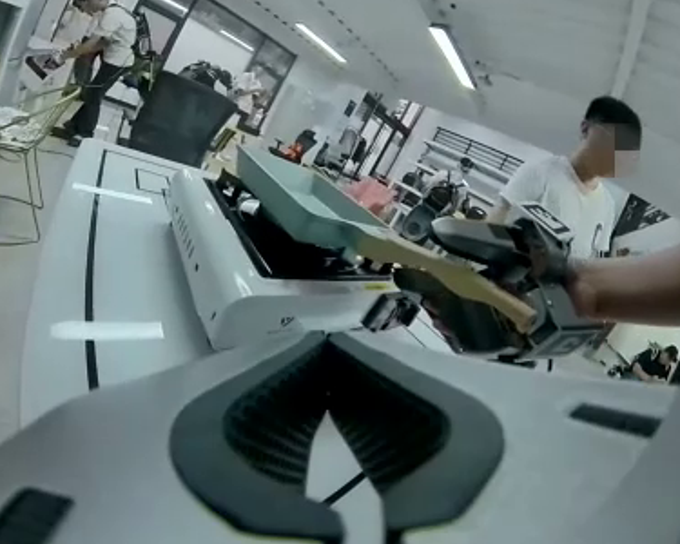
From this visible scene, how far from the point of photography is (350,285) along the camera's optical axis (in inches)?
11.54

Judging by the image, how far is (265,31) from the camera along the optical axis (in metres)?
3.64

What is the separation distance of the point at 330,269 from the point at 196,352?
160mm

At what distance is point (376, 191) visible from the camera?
386.6 centimetres

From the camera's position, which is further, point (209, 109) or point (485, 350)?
point (209, 109)

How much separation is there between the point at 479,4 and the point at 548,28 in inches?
26.51

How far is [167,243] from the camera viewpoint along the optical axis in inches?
11.93

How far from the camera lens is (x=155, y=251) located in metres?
0.28

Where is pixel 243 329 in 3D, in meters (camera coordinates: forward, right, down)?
(0.209, -0.074, 0.046)

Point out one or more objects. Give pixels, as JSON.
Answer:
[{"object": "pan", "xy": [301, 198]}]

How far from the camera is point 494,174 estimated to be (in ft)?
12.48

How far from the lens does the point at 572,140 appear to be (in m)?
3.04

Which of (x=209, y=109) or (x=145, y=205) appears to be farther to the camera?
(x=209, y=109)

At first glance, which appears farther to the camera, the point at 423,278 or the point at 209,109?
the point at 209,109

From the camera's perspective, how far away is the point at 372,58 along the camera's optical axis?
384.9cm

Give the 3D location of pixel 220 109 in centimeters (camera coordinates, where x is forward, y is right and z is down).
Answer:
(124.4, -66.7, -87.3)

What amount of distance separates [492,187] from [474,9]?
2.63m

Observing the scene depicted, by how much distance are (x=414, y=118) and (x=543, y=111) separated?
2226mm
